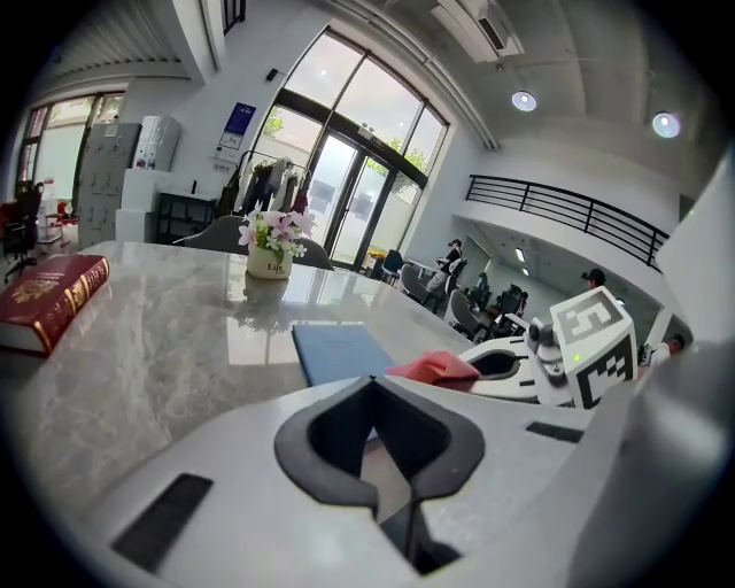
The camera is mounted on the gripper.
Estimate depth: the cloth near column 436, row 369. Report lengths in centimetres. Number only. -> 15.7
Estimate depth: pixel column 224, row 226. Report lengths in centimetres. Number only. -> 83.1
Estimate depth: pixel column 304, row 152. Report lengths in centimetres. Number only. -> 234.4
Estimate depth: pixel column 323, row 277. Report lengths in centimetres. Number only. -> 60.8
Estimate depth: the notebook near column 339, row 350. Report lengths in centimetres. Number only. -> 27.4
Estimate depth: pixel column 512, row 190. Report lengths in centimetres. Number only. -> 306.9
